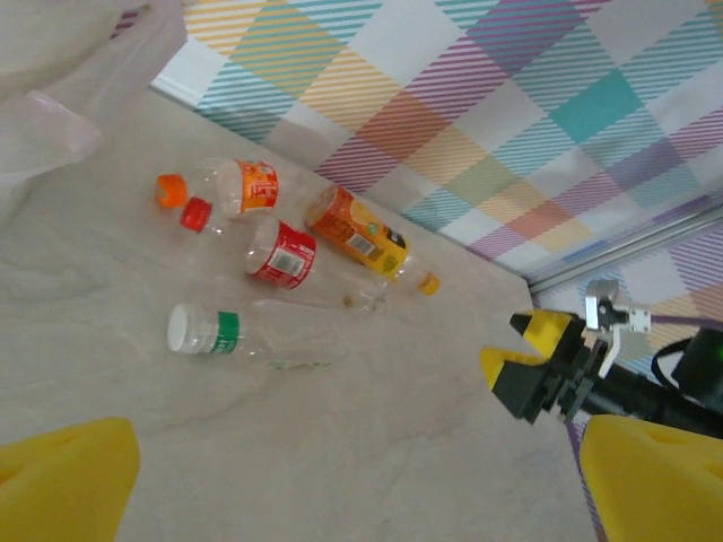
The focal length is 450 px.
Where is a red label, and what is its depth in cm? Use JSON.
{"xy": [287, 265], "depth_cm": 43.5}
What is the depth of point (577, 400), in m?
0.39
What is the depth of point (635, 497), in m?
0.08
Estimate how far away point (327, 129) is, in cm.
55.3
